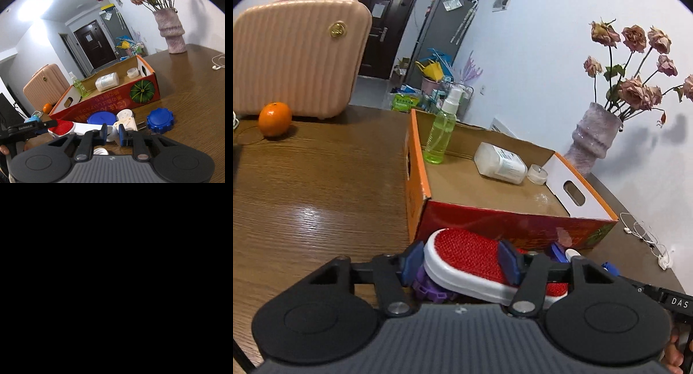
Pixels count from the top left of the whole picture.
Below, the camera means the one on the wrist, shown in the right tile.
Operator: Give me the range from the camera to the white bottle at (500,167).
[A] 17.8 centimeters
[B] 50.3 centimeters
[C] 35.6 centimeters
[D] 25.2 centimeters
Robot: C
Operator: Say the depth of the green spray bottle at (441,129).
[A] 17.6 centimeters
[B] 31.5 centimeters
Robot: B
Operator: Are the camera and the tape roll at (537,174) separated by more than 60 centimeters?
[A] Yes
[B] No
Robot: B
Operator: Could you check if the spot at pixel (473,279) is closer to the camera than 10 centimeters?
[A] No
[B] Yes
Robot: A
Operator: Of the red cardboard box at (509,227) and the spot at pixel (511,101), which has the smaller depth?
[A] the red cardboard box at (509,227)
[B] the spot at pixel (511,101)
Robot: A
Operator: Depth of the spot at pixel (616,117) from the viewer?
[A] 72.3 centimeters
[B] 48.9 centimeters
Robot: B
